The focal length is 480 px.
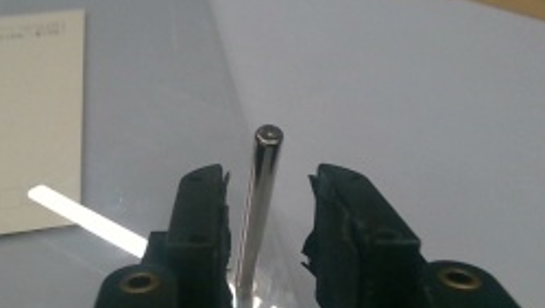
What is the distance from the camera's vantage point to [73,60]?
21.6 centimetres

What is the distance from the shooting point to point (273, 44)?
0.24 metres

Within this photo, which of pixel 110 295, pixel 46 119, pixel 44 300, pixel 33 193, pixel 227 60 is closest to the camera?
pixel 110 295

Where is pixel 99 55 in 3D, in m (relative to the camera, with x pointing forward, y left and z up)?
(0.220, 0.082, 0.047)

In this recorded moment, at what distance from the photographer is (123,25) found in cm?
23.7

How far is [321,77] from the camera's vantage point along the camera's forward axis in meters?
0.22

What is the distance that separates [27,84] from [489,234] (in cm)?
19.6

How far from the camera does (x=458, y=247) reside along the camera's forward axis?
0.17 meters

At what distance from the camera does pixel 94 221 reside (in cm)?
15.9

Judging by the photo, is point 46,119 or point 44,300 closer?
point 44,300

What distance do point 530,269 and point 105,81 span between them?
0.18m

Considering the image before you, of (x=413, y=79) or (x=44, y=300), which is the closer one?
(x=44, y=300)

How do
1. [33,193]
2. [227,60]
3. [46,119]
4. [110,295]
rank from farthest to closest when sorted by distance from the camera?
1. [227,60]
2. [46,119]
3. [33,193]
4. [110,295]

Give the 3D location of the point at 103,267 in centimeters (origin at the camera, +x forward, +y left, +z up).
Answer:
(14.8, 5.5, -3.7)

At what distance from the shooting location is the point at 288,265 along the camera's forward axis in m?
0.16

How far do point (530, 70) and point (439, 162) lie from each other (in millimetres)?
86

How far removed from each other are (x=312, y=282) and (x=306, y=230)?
2.0cm

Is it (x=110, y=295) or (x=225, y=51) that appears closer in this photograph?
(x=110, y=295)

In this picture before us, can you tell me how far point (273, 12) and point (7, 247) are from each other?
6.92 inches

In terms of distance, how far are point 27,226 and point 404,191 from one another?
13.7 cm

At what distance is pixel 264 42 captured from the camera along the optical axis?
0.24 meters

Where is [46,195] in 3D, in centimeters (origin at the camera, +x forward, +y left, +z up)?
(16.4, 8.2, -1.5)

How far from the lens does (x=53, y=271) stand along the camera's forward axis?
0.14m
